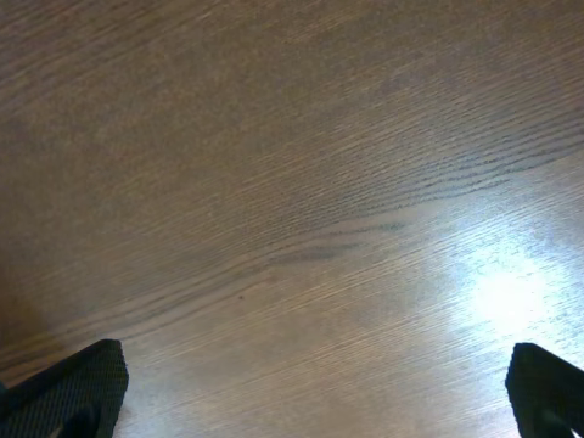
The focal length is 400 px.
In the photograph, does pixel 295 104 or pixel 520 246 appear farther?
pixel 520 246

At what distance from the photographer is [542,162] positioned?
9.91 inches

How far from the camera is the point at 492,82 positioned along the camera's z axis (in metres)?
0.24

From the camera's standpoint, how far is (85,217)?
0.887ft

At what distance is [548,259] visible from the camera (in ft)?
0.90

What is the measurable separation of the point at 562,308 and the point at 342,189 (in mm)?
196

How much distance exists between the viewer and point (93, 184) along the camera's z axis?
0.863ft

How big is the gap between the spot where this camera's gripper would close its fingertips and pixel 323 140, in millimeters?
178

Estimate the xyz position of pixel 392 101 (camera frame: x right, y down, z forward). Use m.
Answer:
(0.063, -0.073, 0.242)

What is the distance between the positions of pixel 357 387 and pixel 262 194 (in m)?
0.17

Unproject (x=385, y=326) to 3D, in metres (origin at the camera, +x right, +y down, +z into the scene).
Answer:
(0.071, 0.081, 0.295)

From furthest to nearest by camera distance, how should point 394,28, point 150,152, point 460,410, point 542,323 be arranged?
point 460,410, point 542,323, point 150,152, point 394,28

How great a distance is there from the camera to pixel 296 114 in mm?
246

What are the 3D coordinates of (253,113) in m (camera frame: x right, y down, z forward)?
(-0.023, -0.065, 0.246)

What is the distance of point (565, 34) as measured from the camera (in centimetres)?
22.7

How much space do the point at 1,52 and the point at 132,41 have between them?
0.08 metres

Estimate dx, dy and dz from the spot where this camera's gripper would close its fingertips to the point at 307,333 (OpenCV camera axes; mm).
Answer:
(6, 52, 203)

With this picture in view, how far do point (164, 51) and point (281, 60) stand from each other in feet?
0.23

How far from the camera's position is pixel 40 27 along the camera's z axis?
0.23 metres

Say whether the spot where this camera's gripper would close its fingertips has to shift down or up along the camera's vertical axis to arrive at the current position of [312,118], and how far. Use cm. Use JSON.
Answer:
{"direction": "up", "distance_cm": 9.7}

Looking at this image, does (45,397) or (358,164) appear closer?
(45,397)

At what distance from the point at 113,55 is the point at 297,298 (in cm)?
19.6

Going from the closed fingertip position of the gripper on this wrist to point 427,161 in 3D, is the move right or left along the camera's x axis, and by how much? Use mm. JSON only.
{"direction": "right", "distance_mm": 83}

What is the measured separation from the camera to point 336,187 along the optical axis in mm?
261

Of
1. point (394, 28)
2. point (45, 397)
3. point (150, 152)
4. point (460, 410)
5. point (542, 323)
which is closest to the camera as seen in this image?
point (45, 397)

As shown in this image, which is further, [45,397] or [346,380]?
[346,380]

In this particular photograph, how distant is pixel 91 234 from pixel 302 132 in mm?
158
